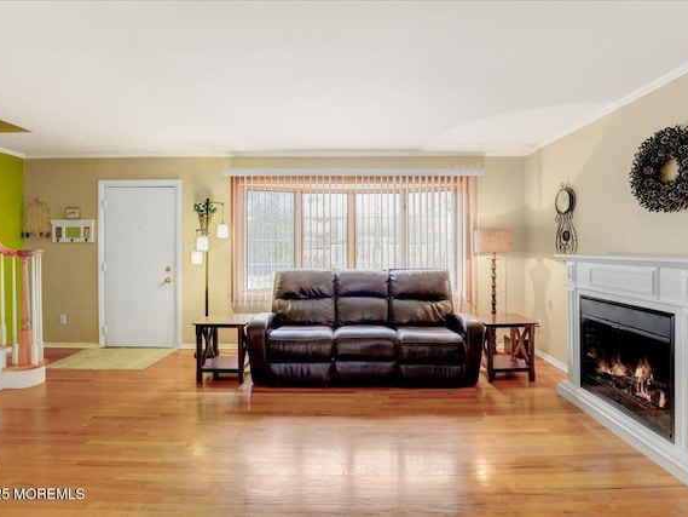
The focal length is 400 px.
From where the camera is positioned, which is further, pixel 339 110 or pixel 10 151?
pixel 10 151

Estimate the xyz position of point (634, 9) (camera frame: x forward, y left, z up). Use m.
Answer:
(1.98, -1.46, 1.25)

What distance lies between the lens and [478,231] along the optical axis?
14.1 ft

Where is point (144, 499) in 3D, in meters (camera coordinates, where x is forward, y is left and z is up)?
(1.99, 0.99, -1.19)

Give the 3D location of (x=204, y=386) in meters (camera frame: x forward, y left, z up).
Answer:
(3.63, 1.26, -1.16)

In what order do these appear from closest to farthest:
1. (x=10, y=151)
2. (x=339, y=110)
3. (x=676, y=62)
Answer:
(x=676, y=62), (x=339, y=110), (x=10, y=151)

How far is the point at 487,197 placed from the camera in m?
4.84

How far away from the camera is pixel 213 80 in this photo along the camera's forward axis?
112 inches

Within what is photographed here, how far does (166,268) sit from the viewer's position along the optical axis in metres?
4.94

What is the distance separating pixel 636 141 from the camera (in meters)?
3.00

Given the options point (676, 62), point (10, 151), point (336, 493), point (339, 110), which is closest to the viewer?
point (336, 493)

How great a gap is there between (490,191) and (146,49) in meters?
3.87

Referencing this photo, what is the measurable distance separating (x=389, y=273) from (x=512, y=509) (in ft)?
8.60

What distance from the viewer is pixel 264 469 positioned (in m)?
2.25

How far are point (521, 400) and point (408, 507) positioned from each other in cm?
177

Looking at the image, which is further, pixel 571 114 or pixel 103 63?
pixel 571 114

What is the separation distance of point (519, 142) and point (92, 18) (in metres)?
4.03

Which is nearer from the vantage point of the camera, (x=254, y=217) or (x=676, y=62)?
(x=676, y=62)

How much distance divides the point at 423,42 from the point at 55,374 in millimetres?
4425

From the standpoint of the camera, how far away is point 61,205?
5040mm

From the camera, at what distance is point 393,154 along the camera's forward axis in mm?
4811

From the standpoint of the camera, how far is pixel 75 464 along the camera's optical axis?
2.33 m

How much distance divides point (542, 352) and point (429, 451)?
106 inches
